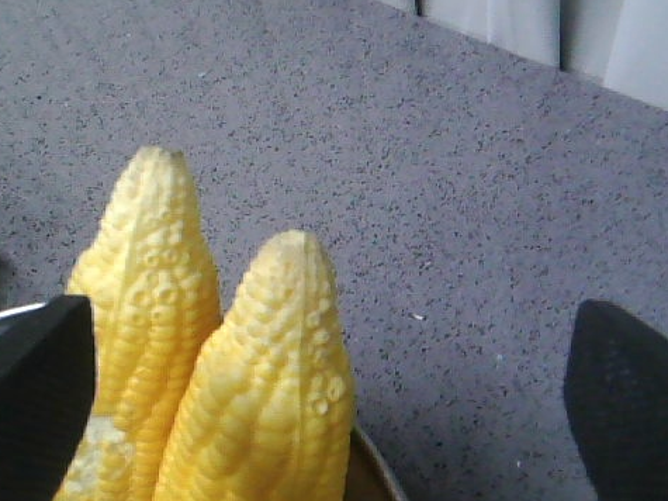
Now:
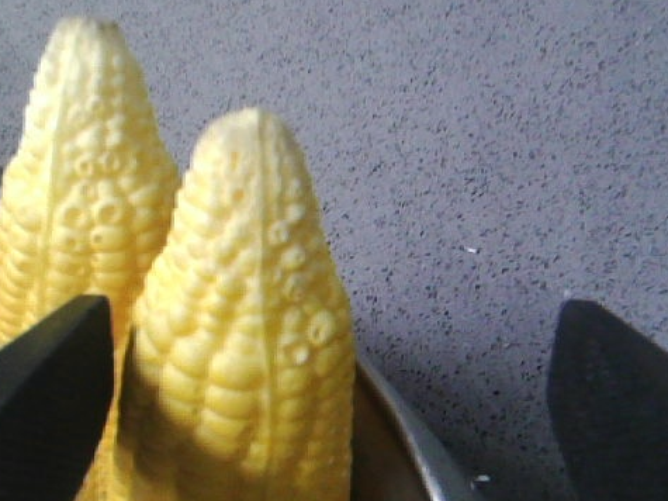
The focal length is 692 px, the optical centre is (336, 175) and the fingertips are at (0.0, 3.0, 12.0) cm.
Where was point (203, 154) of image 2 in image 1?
[263, 261]
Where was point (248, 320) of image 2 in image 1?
[288, 382]
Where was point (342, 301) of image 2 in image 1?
[348, 368]
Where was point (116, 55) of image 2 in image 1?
[182, 177]
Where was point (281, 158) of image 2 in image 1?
[318, 266]
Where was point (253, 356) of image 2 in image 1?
[291, 408]
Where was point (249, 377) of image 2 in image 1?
[287, 424]
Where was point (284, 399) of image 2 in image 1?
[309, 441]
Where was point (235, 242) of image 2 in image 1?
[284, 326]
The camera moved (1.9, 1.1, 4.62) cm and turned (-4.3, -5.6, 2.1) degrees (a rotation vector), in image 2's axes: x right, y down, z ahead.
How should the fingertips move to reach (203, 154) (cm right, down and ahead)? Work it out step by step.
In image 1: (263, 261)
Lens distortion: small
Without the rotation = (263, 261) rotated by (4.3, 5.6, -2.1) degrees = (333, 210)
Shift in x = 333 - 203 = 130 px
Pixels from centre = 333 - 336 = -3 px
Depth = (focal length * move right - pixels from centre * move ahead) / shift = (692 * 1.9 - (-3) * 4.62) / 130 = (1314.8 - (-13.86)) / 130 = 1328.66 / 130 = 10.2 cm
Right of the camera = (x - centre x) * depth / focal length = (203 - 336) * 10.2 / 692 = -2.0 cm
Down from the camera = (y - centre y) * depth / focal length = (154 - 175) * 10.2 / 692 = -0.3 cm
Offset = (right, down, depth) - fingertips = (-2.0, -0.3, 10.2) - (0.0, 3.0, 12.0) = (-2.0, -3.3, -1.8) cm
Would the fingertips close on that exact spot? no
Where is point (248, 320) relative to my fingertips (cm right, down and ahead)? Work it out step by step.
In image 1: (288, 382)
Lens distortion: small
Without the rotation = (288, 382) rotated by (4.3, 5.6, -2.1) degrees = (363, 327)
Shift in x = 363 - 248 = 115 px
Pixels from centre = 363 - 336 = 27 px
Depth = (focal length * move right - pixels from centre * move ahead) / shift = (692 * 1.9 - 27 * 4.62) / 115 = (1314.8 - 124.74) / 115 = 1190.06 / 115 = 10.3 cm
Right of the camera = (x - centre x) * depth / focal length = (248 - 336) * 10.3 / 692 = -1.3 cm
Down from the camera = (y - centre y) * depth / focal length = (320 - 175) * 10.3 / 692 = 2.2 cm
Offset = (right, down, depth) - fingertips = (-1.3, 2.2, 10.3) - (0.0, 3.0, 12.0) = (-1.3, -0.8, -1.7) cm
Would the fingertips close on that exact spot? maybe
